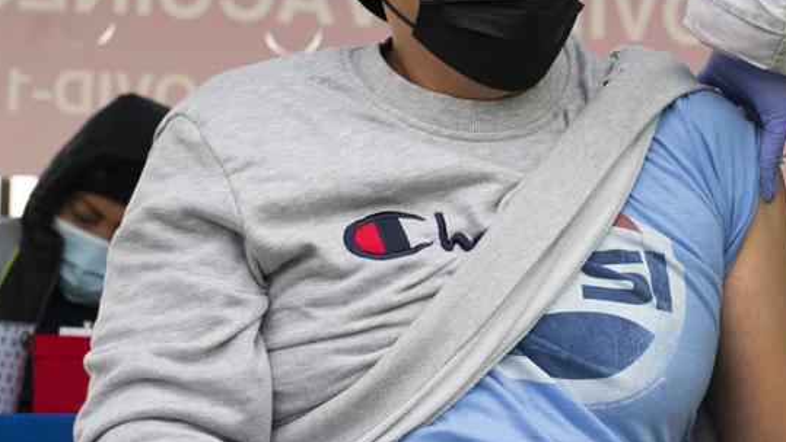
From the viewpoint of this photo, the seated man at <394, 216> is 74.3 in away.
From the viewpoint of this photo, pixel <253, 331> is 72.7 in away.
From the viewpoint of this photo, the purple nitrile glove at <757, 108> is 79.6 in away.
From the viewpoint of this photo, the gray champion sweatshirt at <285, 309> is 73.8 in away.
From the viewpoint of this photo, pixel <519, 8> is 77.5 in away.
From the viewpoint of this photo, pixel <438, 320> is 71.8 in away.
